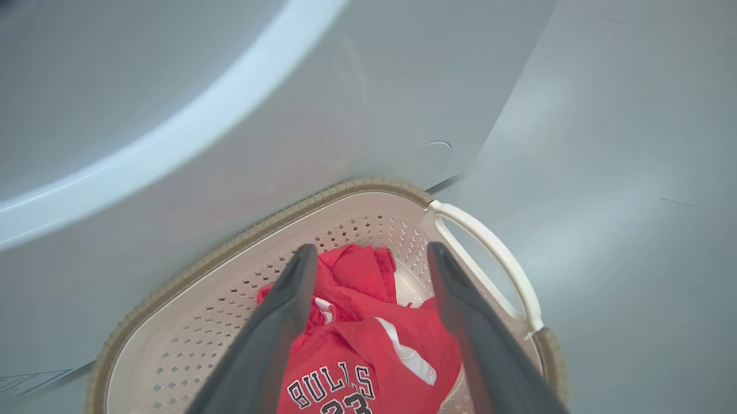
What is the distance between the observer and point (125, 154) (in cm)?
11.3

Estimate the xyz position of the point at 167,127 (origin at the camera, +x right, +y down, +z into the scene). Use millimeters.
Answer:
(-83, -30, 113)

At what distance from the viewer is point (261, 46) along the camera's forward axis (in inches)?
4.09

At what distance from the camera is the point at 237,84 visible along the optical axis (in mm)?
109

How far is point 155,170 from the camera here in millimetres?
120

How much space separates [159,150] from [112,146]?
0.053 feet

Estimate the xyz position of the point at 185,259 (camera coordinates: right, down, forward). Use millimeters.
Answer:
(-124, 41, 187)

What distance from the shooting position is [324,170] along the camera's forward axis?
183 millimetres

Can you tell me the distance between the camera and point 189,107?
0.366 ft

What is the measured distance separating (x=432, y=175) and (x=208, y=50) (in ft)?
0.733

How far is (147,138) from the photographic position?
0.113 m

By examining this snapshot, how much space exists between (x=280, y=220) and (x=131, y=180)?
8.7cm

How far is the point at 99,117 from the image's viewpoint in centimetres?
10.0

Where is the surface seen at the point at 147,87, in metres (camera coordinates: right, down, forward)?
(-0.081, -0.041, 0.100)

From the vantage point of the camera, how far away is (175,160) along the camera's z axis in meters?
0.121

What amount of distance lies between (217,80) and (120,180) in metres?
0.063
